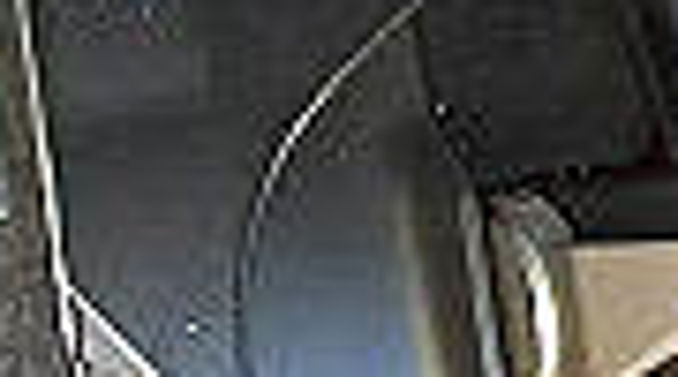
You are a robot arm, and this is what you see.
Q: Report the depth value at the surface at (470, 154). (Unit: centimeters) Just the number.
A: 45.8
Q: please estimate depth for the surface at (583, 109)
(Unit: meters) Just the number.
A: 0.482
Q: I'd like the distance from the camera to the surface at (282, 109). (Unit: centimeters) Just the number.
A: 41.8
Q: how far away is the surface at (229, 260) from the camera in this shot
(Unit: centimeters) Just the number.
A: 39.5
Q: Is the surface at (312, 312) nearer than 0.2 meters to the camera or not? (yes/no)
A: No
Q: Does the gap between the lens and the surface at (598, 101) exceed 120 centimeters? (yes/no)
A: No
